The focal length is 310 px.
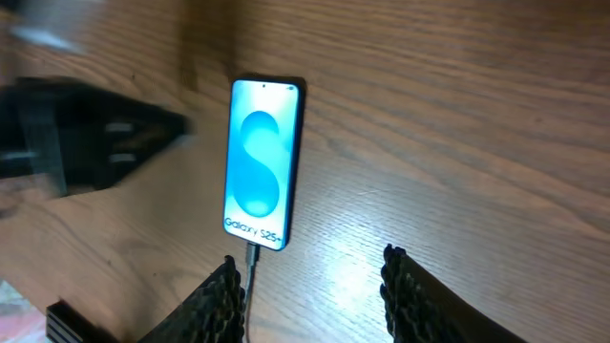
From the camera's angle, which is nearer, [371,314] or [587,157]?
[587,157]

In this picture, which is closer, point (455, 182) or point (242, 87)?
point (455, 182)

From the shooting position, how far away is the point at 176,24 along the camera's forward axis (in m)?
0.322

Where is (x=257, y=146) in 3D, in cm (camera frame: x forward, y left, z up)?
(28.9, 4.4, 2.3)

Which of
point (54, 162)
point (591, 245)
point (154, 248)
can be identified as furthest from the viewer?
point (154, 248)

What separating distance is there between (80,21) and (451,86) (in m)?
0.448

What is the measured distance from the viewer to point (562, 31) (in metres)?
0.190

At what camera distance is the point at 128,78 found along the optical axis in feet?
1.202

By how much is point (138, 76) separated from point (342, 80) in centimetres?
25.0

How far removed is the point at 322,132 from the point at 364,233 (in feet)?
0.308

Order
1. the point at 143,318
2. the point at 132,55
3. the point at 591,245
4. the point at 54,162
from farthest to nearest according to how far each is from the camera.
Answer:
the point at 143,318 > the point at 132,55 > the point at 591,245 > the point at 54,162

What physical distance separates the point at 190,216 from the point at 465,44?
1.026 feet

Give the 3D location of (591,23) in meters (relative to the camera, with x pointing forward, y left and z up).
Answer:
(0.184, -0.170, 0.088)

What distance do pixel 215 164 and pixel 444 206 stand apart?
0.222 meters

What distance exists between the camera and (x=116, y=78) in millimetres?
376

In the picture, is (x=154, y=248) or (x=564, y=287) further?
(x=154, y=248)

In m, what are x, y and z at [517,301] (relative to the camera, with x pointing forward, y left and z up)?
(0.222, -0.152, -0.093)

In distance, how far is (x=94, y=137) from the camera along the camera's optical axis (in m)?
0.189

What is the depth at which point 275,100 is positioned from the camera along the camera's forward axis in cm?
27.4

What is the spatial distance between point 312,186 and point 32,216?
536mm

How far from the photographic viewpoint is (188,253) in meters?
0.365

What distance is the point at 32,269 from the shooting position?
54.8cm

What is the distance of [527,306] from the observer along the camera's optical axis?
220 mm
